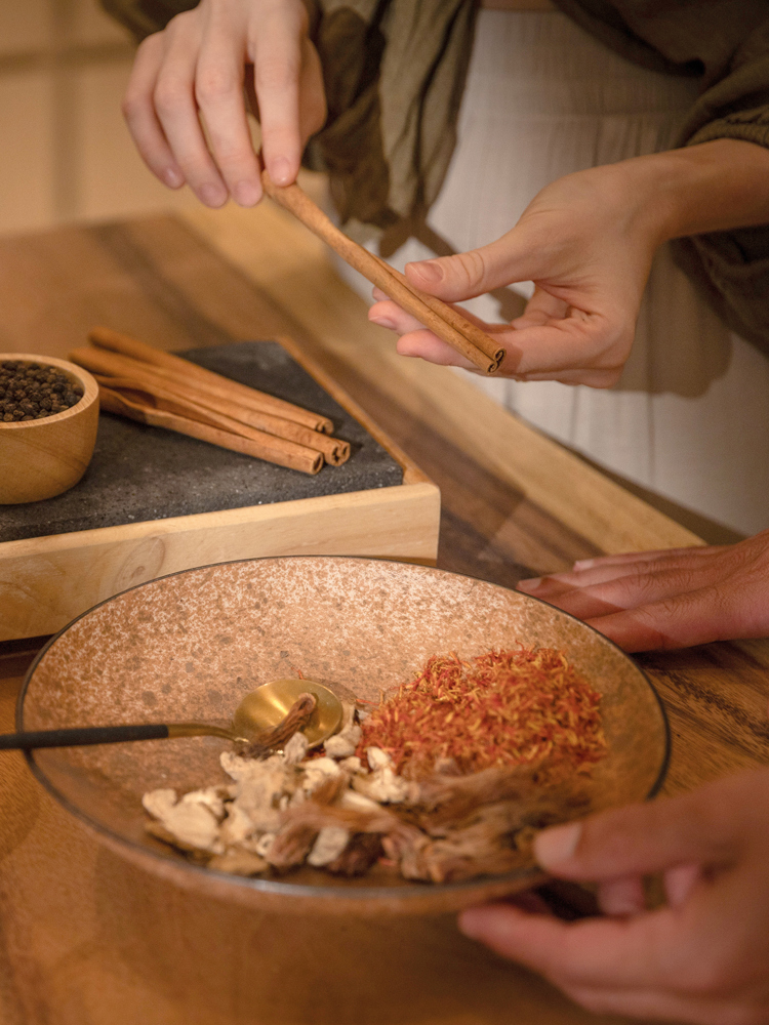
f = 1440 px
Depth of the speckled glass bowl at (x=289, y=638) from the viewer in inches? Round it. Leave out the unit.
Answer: 23
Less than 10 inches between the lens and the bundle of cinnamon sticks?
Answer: No
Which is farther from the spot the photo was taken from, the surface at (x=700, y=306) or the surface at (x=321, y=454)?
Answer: surface at (x=700, y=306)
